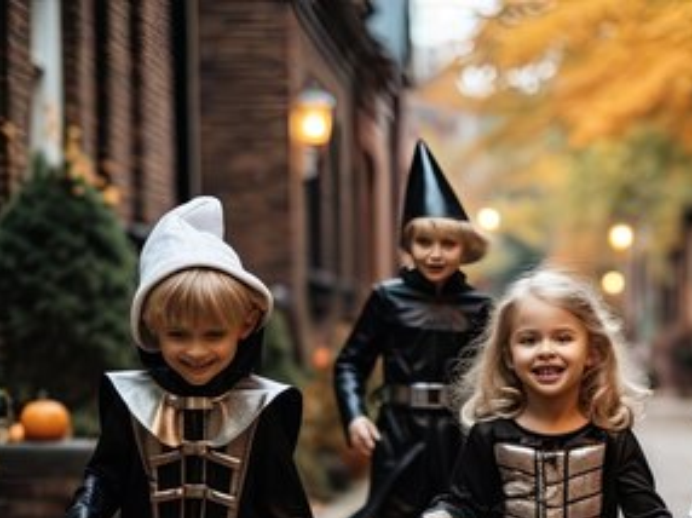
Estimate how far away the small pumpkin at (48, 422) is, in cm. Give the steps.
Edge pixels: (18, 419), (71, 419)
Real span ≈ 27.9 cm
Span in pixels = 71 - 18 = 53 px
Focal length ≈ 2190 px
Depth = focal length · real span / span in pixels = 2190 · 27.9 / 53 = 1152.8 cm
